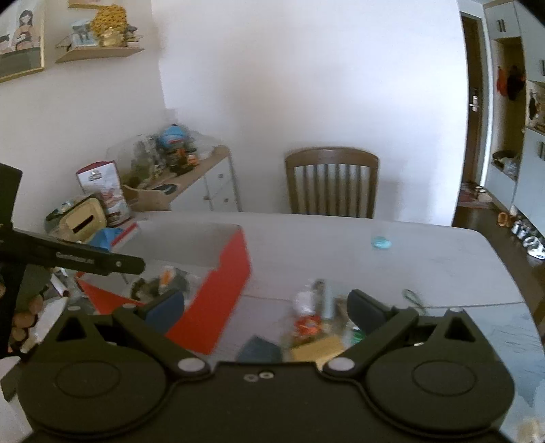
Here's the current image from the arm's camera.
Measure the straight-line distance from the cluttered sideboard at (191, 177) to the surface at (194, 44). 74.6 centimeters
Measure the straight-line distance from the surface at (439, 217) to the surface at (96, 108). 179.6 centimeters
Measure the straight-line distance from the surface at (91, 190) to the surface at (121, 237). 37.9 centimeters
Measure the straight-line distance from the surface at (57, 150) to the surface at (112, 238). 44.9 centimeters
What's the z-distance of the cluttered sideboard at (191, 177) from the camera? 101.0 centimeters
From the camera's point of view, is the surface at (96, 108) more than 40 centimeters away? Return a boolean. True
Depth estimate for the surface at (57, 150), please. 64.3 centimeters
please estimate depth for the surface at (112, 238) 62.6 centimeters
